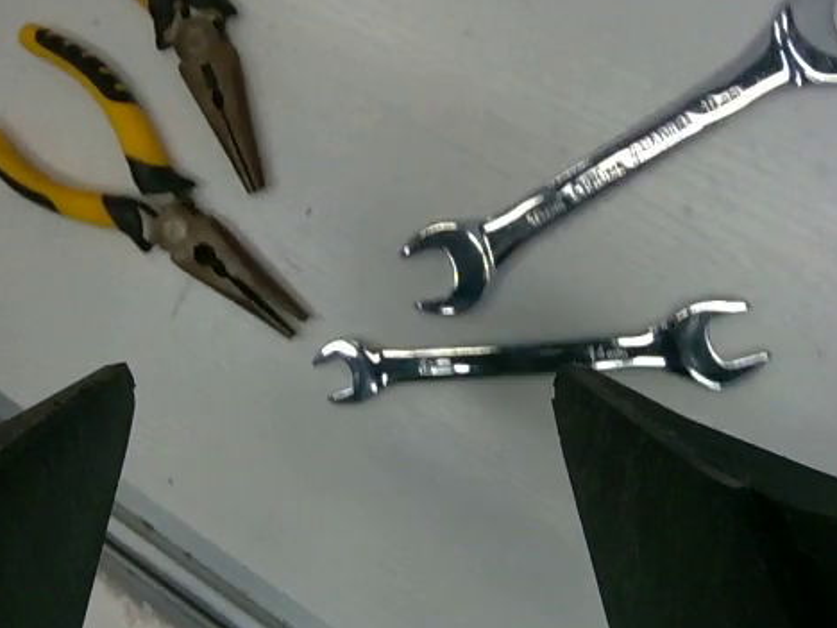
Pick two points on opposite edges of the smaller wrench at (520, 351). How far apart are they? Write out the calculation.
Physical span ≈ 13.5 cm
Endpoints: (315, 359), (712, 345)
Apparent span = √((712 − 315)² + (359 − 345)²) = 397 px
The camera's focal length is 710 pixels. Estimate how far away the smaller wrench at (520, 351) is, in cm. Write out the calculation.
Distance = focal length × physical span ÷ apparent span = 710 × 13.5 ÷ 397 = 24.1 cm
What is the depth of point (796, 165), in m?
0.22
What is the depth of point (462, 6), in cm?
24.2
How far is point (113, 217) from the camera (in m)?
0.27
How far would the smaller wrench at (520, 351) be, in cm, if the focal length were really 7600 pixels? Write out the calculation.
Distance = focal length × physical span ÷ apparent span = 7600 × 13.5 ÷ 397 = 258.4 cm
